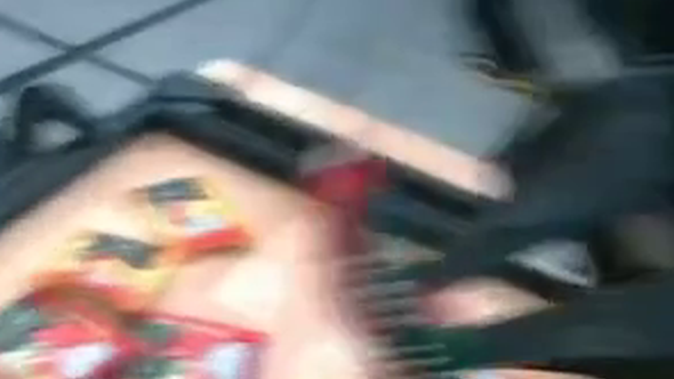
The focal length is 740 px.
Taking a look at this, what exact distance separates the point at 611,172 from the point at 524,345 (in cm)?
4.4

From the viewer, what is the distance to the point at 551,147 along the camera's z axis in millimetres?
205

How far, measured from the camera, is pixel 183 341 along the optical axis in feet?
1.241

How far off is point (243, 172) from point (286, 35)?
280.3 cm

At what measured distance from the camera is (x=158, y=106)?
56.2 cm

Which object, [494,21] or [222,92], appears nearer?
[494,21]

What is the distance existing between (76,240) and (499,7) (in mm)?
289

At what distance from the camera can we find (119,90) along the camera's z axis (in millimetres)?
2457

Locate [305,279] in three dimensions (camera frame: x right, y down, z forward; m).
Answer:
(-0.021, 0.057, 0.467)

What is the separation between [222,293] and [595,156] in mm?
285

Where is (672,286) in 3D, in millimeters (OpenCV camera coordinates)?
(72, 22, 177)

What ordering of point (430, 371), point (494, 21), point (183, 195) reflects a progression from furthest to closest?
point (183, 195)
point (494, 21)
point (430, 371)

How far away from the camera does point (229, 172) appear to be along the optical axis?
1.792 ft

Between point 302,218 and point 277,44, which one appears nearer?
point 302,218

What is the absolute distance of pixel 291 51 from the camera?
123.44 inches

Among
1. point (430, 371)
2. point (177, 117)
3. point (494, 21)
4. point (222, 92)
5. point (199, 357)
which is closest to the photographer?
point (430, 371)

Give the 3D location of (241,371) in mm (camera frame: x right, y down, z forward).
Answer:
(-49, 93, 373)

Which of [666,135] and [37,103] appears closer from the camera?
[666,135]

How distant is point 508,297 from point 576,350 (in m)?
0.331

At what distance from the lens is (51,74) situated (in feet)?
7.930

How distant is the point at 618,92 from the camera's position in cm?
18.6

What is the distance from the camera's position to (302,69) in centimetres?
301.0

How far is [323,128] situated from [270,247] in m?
0.168
